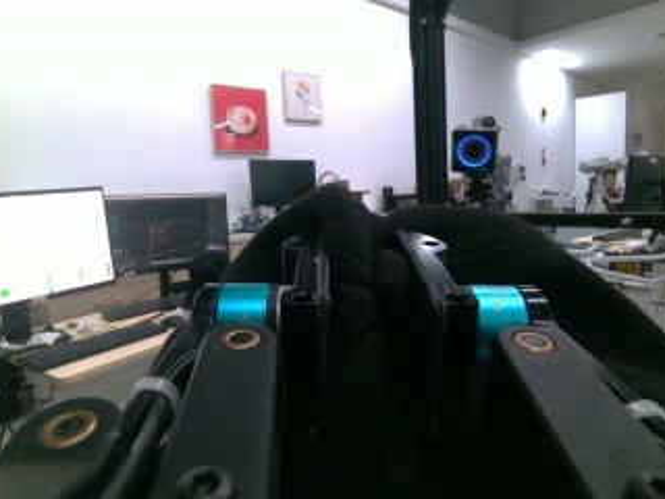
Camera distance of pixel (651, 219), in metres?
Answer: 1.103
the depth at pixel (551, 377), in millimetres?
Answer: 64
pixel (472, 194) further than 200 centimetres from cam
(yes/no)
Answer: No
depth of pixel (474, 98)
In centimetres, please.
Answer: 514.7
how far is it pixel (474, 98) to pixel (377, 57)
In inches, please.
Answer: 61.5
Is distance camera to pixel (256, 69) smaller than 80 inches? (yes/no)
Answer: No
